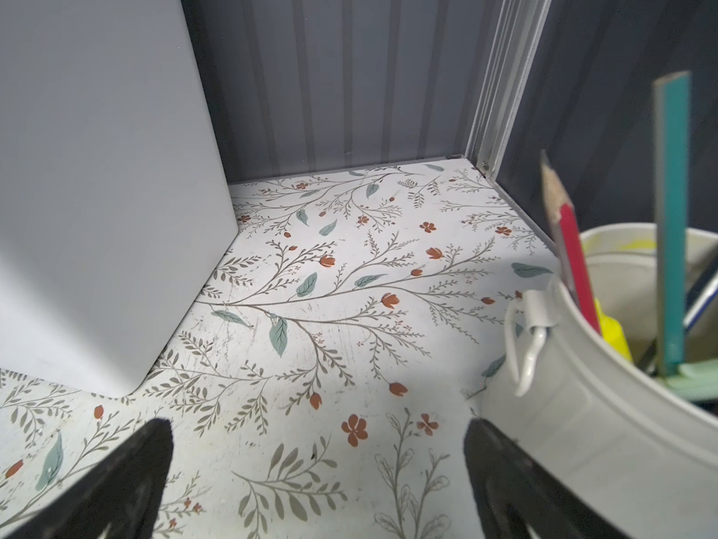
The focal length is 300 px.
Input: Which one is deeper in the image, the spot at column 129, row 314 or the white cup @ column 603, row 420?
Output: The spot at column 129, row 314.
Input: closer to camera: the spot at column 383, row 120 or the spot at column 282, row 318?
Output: The spot at column 282, row 318.
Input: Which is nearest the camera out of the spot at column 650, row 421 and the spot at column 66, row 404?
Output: The spot at column 650, row 421.
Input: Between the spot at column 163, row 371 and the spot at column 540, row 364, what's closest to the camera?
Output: The spot at column 540, row 364.
